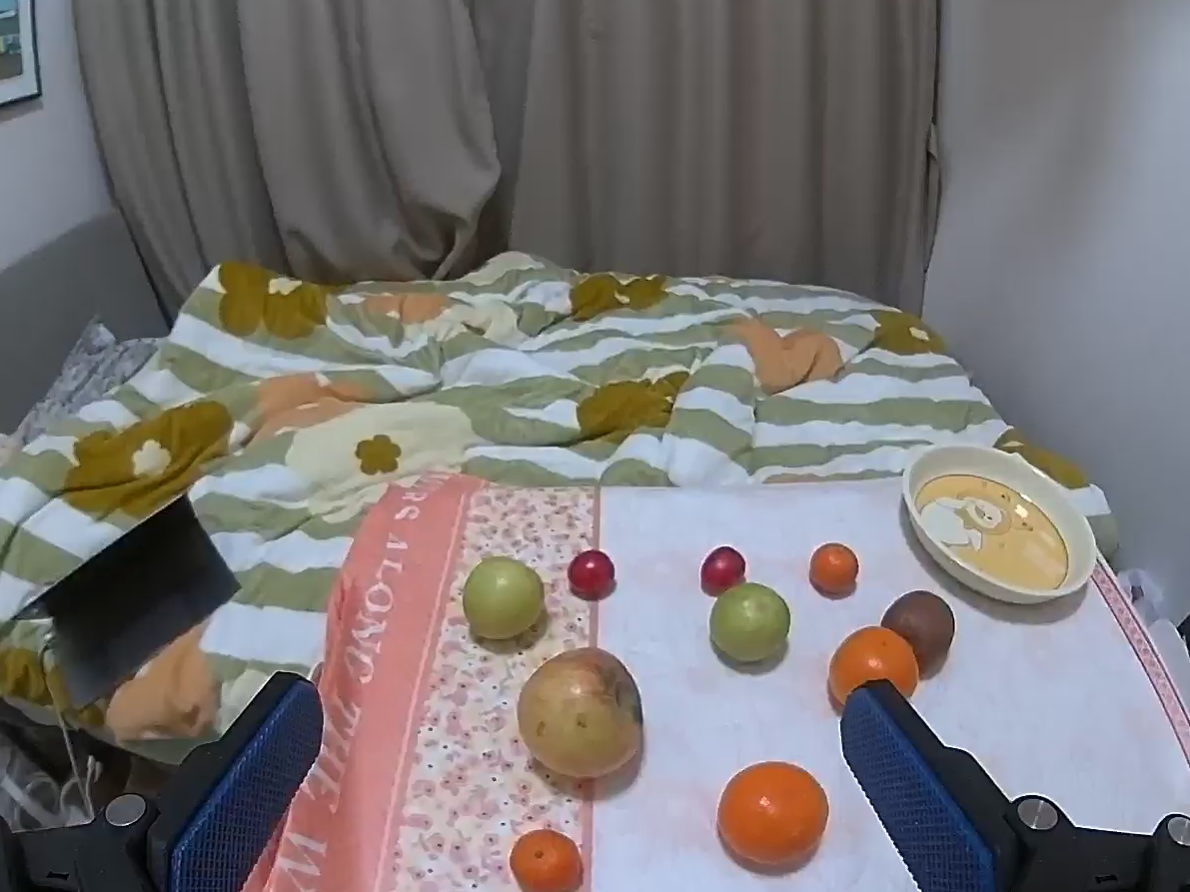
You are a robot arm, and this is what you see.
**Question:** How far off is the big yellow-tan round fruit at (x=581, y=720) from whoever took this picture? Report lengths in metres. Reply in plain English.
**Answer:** The distance from the camera to the big yellow-tan round fruit at (x=581, y=720) is 0.295 m.

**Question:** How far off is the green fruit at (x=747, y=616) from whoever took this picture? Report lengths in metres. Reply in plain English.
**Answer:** The distance from the camera to the green fruit at (x=747, y=616) is 0.369 m.

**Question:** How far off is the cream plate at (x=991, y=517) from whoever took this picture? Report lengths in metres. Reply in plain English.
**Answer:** The distance from the camera to the cream plate at (x=991, y=517) is 0.479 m.

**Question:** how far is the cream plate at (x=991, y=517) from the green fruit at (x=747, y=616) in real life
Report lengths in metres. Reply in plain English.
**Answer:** Between the green fruit at (x=747, y=616) and the cream plate at (x=991, y=517), the distance is 0.300 m.

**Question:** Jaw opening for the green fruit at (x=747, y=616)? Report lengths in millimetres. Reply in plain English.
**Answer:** Edge to edge, the green fruit at (x=747, y=616) spans 51 mm.

